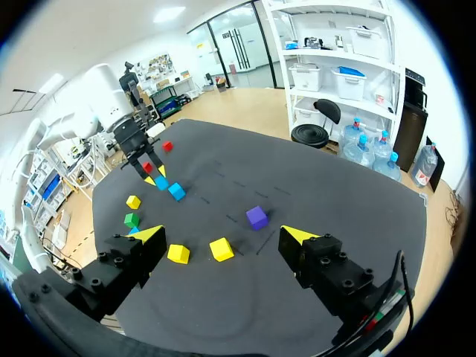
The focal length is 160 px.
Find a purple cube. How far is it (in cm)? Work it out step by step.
Pixel: (256, 217)
Endpoints: (249, 222), (265, 213)
Span in pixels = sqrt((265 - 249)^2 + (222 - 213)^2) = 18 px
Real span: about 3.2 cm
Depth = focal length * real span / span in pixels = 160 * 3.2 / 18 = 28.4 cm
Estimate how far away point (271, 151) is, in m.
0.445
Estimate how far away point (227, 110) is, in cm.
291.9
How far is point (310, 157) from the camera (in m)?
0.382
